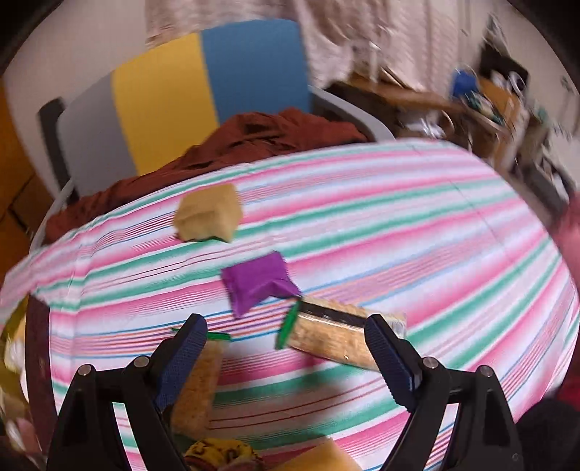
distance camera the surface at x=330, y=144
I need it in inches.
19.1 inches

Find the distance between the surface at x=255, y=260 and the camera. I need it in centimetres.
21.6 centimetres

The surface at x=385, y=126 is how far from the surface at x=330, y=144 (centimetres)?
17.7 centimetres

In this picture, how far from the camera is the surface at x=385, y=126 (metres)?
0.485 metres

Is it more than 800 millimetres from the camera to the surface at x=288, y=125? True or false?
false

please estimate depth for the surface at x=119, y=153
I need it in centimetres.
65.7 centimetres

